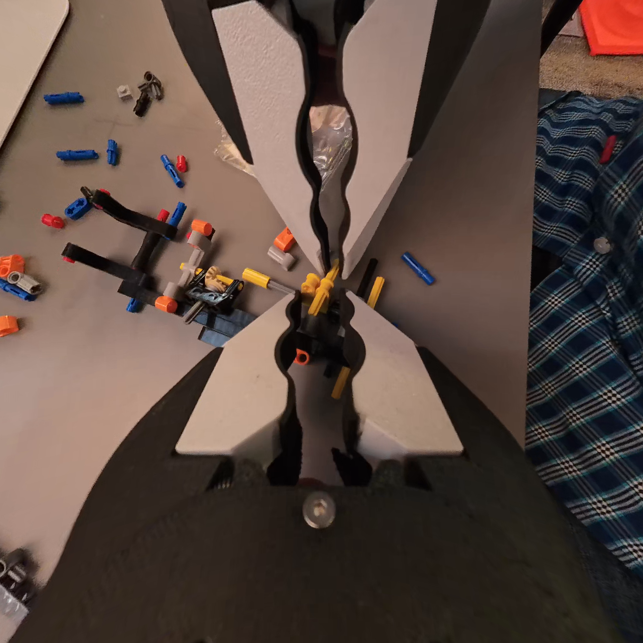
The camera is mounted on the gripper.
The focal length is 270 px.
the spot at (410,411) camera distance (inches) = 2.8
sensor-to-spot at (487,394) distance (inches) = 5.9
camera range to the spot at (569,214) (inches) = 7.5
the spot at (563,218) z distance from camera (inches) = 7.6
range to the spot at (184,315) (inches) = 5.9
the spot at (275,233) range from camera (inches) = 6.7
